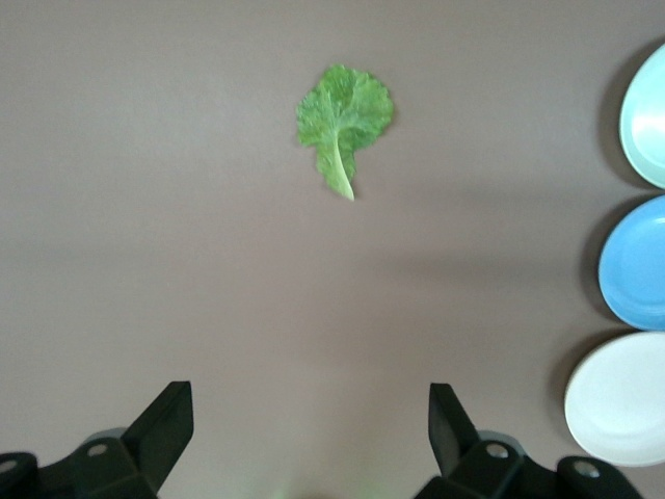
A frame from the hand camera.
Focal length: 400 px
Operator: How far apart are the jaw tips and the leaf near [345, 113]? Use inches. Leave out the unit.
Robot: 17.3
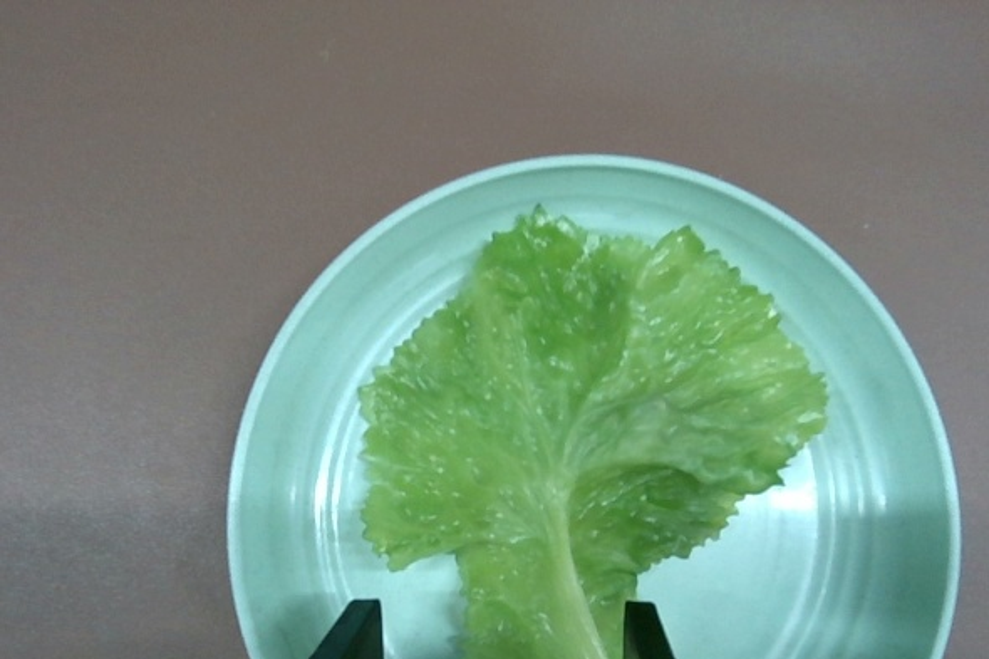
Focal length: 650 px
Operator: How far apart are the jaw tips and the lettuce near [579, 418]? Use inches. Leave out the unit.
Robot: 2.6
